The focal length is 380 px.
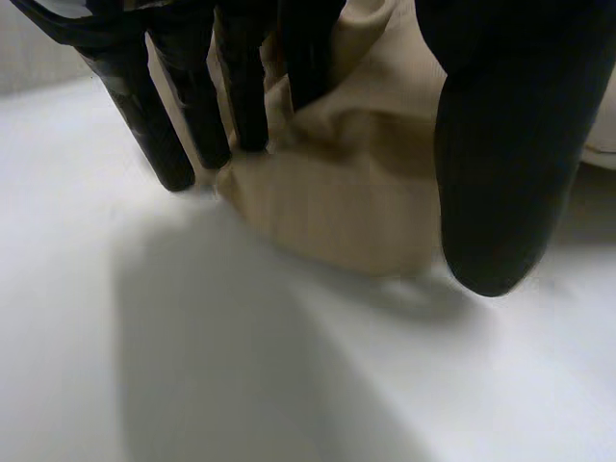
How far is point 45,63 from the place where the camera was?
1.833 ft

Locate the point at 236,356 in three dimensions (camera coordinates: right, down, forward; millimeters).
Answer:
(-36, 60, 185)

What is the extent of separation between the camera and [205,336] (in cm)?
19.3

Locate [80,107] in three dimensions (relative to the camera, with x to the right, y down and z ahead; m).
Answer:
(-0.242, -0.134, 0.396)

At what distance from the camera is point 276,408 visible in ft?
0.55

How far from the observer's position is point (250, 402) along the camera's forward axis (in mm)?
169

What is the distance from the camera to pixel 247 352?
18.7 centimetres

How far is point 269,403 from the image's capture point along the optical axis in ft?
0.55

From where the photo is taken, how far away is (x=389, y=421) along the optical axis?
0.16m

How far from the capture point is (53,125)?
1.163 ft

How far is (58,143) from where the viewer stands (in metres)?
0.33

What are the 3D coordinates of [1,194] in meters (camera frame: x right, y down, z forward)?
(-0.226, -0.029, 0.276)
